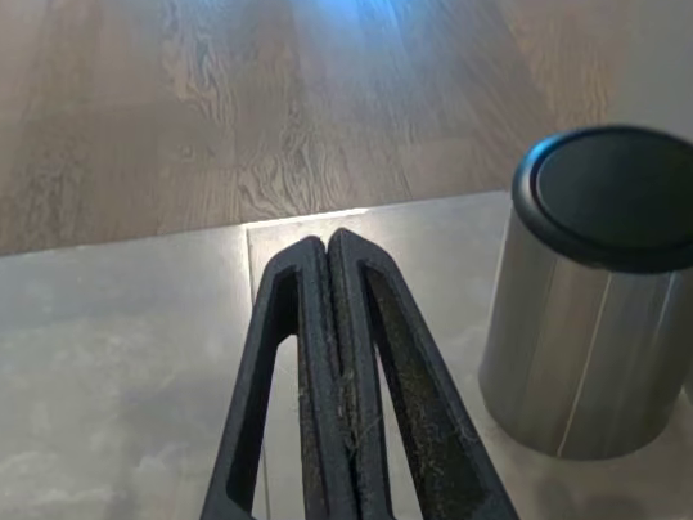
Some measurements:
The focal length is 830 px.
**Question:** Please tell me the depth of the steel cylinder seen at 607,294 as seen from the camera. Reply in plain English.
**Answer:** It's 0.746 metres away.

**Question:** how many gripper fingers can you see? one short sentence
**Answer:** Two gripper fingers are visible.

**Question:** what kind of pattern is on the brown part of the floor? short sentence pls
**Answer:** It has a wood grain pattern.

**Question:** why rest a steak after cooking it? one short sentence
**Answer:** Resting helps the meat hold on to its juices when you cut it.

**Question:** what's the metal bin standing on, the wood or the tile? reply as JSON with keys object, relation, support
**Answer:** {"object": "metal bin", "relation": "on", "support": "tile"}

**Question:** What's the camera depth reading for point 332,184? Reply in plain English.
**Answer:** About 1.255 metres from the camera.

